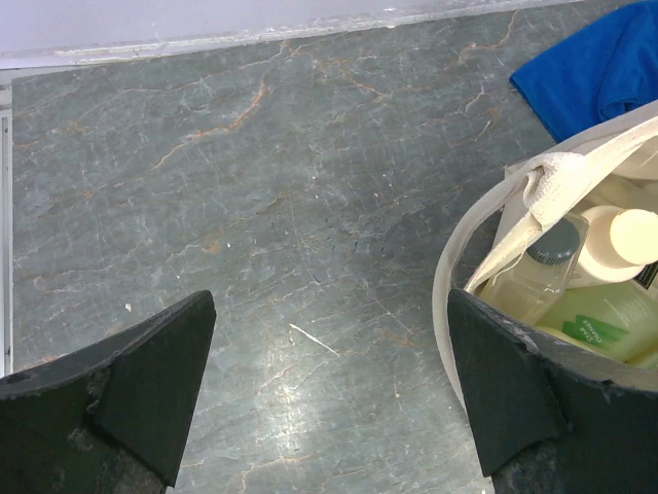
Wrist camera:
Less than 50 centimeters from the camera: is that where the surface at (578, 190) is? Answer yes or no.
yes
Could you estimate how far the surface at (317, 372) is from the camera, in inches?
18.4 inches or so.
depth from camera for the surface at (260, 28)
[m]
Looks like 0.512 meters.
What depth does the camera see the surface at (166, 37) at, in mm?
I'd say 515 millimeters.
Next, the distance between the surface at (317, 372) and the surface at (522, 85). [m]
Roughly 0.430 meters in a straight line.
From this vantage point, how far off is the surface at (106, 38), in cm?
Maybe 51.0 centimeters.
